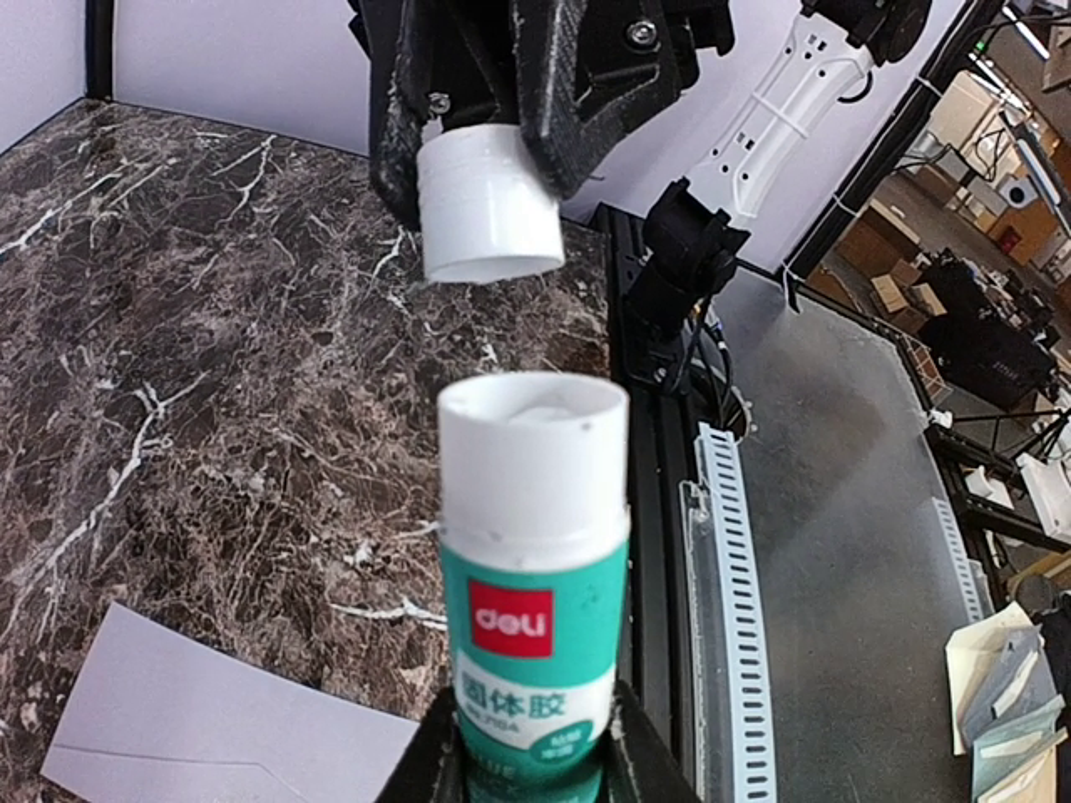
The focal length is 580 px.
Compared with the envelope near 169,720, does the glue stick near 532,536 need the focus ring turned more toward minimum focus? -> Yes.
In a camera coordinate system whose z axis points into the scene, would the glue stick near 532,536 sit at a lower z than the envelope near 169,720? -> Yes.
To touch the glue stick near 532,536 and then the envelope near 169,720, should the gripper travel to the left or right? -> Left.
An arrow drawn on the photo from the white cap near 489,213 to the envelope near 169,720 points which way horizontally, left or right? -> Left.
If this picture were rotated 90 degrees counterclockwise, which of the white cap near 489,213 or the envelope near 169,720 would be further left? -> The white cap.
